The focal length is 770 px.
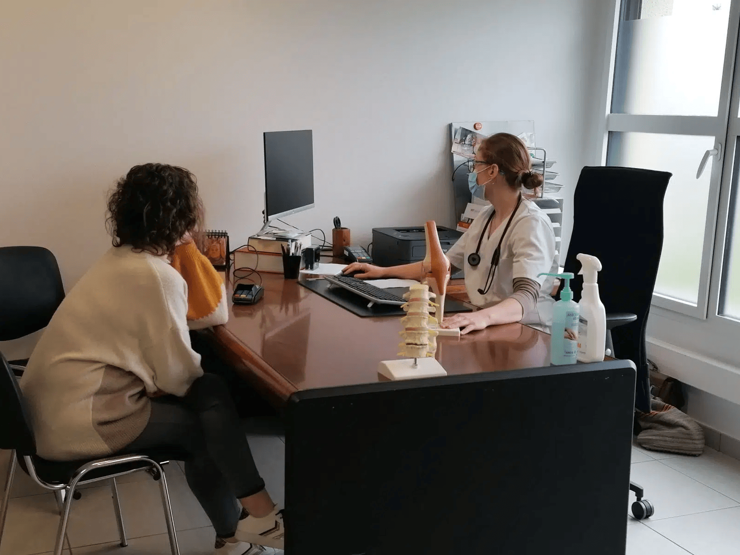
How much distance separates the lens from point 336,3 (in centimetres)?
353

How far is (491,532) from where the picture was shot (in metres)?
1.59

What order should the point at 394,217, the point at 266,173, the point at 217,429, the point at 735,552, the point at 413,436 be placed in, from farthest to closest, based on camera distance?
the point at 394,217
the point at 266,173
the point at 735,552
the point at 217,429
the point at 413,436

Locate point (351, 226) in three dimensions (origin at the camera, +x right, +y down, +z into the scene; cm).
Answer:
(-9, -25, 374)

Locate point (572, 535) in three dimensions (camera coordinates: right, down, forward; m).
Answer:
(0.43, 0.55, 1.65)

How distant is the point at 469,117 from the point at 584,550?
264cm

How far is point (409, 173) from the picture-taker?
3.82 m

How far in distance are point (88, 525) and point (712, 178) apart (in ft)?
9.58

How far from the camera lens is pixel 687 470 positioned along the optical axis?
3154mm

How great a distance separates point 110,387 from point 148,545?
30.9 inches

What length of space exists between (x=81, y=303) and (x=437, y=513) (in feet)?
3.45

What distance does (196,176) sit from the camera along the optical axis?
340cm

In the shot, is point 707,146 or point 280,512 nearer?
point 280,512

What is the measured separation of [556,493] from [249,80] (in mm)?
2413

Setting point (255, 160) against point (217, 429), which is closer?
point (217, 429)

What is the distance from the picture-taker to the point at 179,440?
2.04m

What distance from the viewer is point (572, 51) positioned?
13.3ft

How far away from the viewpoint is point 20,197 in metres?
3.14

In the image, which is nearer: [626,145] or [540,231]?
[540,231]

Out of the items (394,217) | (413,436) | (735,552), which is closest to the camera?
(413,436)

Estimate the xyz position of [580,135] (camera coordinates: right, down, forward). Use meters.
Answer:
(1.14, -0.77, 4.17)

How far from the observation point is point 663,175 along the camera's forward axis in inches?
104

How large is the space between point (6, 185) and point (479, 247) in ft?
6.29
